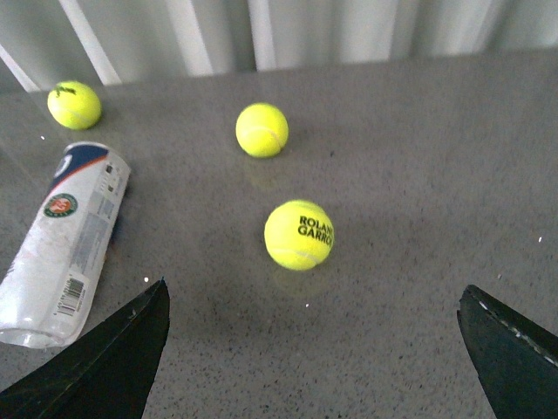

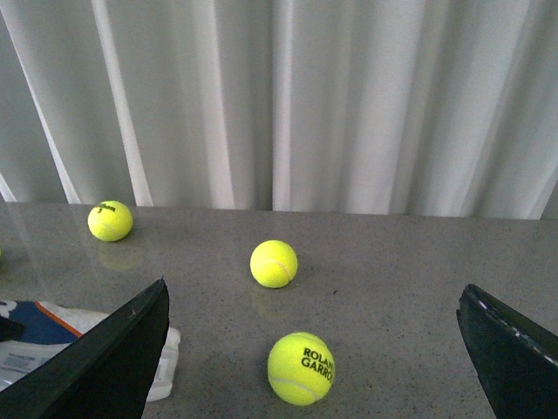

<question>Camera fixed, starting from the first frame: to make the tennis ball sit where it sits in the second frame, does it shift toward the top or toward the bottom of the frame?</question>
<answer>toward the bottom</answer>
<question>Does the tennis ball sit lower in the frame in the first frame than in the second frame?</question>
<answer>no</answer>
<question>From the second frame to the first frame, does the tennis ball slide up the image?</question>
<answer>yes</answer>
